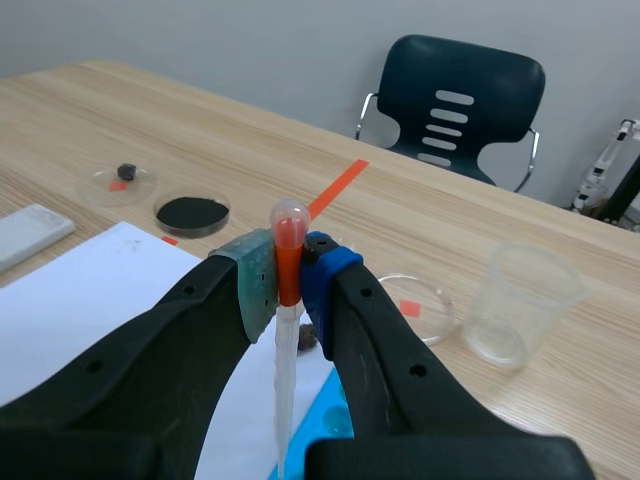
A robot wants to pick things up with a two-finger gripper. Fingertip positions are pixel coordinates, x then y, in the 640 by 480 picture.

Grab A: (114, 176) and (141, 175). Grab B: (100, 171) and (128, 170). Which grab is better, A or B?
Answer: A

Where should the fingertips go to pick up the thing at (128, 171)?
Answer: [[113, 177], [143, 175]]

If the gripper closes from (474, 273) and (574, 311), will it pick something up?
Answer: Yes

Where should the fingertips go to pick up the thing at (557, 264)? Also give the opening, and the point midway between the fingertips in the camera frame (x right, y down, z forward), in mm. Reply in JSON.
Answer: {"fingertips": [[476, 267], [572, 323]], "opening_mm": 90, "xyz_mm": [175, 50, 347]}

